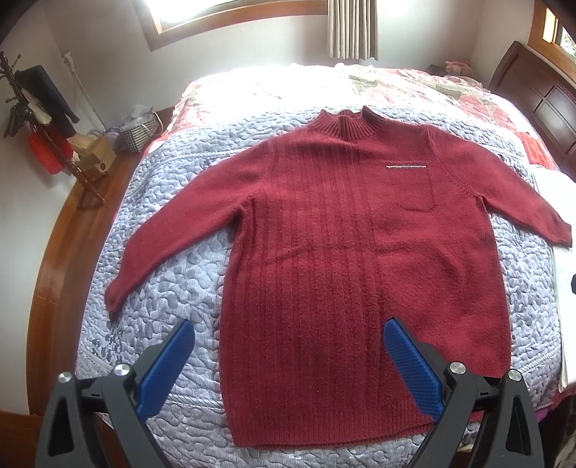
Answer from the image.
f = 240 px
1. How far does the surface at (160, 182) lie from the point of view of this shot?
472 mm.
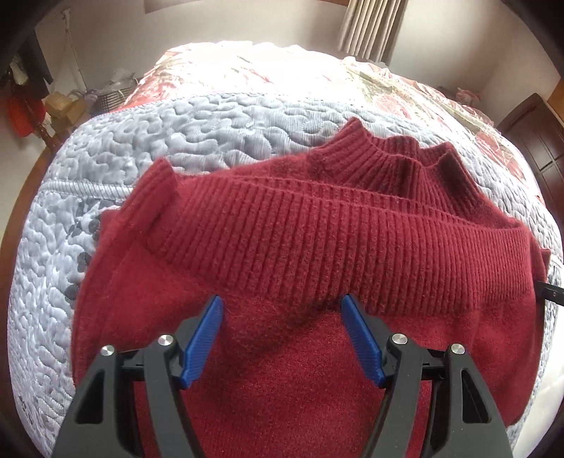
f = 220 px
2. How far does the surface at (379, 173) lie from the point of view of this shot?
149 mm.
